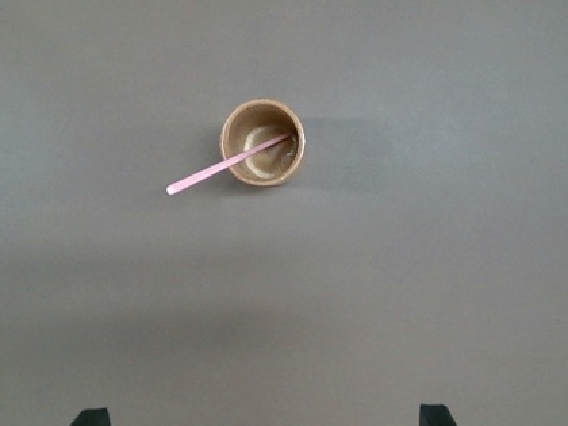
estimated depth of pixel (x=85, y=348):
64.8 centimetres
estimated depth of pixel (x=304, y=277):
62.6 centimetres
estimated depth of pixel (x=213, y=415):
64.2 centimetres
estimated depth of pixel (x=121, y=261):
63.9 centimetres
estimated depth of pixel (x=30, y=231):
64.5 centimetres
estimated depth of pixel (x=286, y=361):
63.3 centimetres
